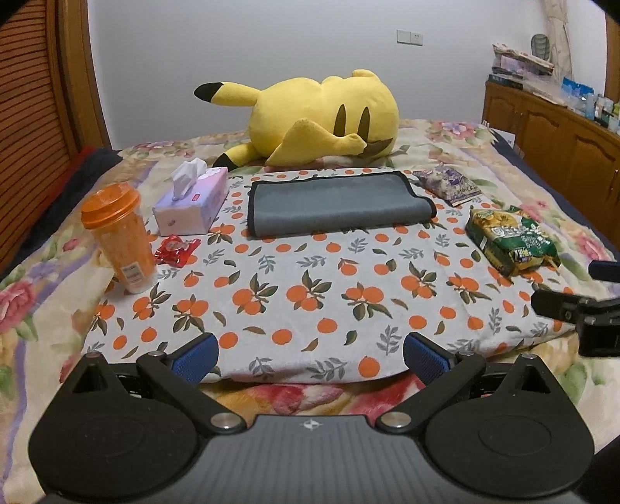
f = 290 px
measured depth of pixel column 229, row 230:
17.4 in.
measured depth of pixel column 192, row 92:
54.4 in.
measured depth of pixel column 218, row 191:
18.8 in.
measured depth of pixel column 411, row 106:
61.2 in.
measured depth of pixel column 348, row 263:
14.8 in.
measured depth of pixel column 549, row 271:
13.7 in.
